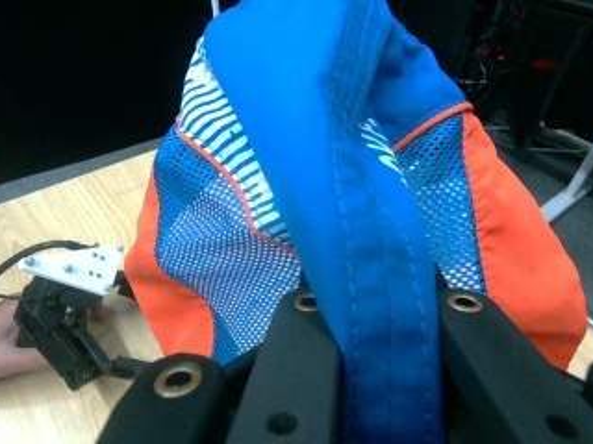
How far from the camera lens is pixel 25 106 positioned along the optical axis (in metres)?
1.292

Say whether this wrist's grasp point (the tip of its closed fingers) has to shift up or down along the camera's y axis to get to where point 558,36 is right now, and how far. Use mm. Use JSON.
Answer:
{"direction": "up", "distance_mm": 842}

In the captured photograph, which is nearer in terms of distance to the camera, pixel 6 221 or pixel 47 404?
pixel 47 404

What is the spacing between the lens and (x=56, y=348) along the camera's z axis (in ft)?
1.198

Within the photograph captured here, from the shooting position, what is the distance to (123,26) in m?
1.329

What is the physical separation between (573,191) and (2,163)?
209.0cm

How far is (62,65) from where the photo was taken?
1.289 m

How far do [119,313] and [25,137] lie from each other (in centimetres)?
115.0

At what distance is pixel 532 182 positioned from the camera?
1.722 metres

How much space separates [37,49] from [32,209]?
34.74 inches

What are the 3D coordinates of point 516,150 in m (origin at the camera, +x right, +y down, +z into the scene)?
(1.083, -0.352, 1.908)

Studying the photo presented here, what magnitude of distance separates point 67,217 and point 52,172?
3.335ft

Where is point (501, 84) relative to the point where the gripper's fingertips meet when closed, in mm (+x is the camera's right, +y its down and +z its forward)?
(1043, -721, 1892)

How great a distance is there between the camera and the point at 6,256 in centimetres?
54.3

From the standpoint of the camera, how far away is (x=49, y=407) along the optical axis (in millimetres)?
401

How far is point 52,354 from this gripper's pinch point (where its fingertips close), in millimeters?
362

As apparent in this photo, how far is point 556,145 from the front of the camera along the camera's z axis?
76.30 inches

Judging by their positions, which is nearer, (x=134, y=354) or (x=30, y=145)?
(x=134, y=354)

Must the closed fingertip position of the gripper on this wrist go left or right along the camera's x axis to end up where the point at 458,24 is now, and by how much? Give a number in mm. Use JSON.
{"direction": "right", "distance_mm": 554}

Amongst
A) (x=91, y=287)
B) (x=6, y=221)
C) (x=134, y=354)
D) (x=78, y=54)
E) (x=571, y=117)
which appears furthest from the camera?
(x=571, y=117)

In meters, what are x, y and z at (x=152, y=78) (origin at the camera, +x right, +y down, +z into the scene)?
(-0.507, -0.511, 1.465)

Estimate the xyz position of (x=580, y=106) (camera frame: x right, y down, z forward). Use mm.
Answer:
(1410, -575, 1889)

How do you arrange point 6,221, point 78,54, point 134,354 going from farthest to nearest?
point 78,54, point 6,221, point 134,354

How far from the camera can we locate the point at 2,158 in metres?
1.338

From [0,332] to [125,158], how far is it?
1.224 metres

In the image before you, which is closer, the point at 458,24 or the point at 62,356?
the point at 62,356

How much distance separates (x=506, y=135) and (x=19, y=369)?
7.119 ft
